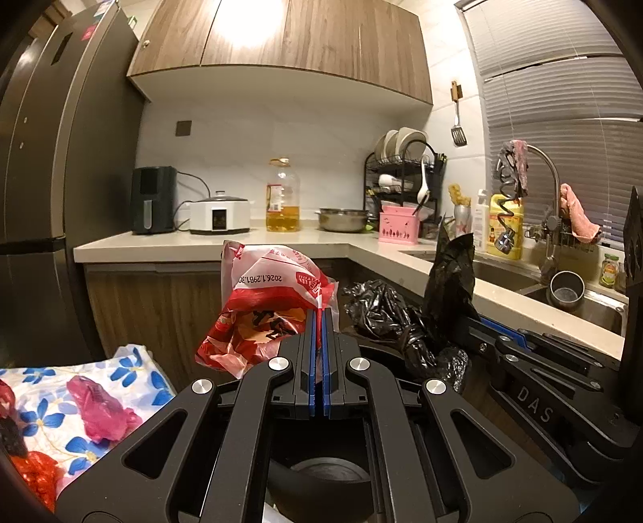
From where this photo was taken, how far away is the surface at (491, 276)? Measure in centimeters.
67.8 centimeters
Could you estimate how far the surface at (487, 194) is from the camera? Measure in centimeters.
75.6 centimeters
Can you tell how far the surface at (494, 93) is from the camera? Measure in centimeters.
68.3 centimeters
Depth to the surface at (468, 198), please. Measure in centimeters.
86.8 centimeters
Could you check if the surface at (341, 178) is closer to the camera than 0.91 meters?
Nope
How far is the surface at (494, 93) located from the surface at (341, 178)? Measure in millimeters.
959 millimeters
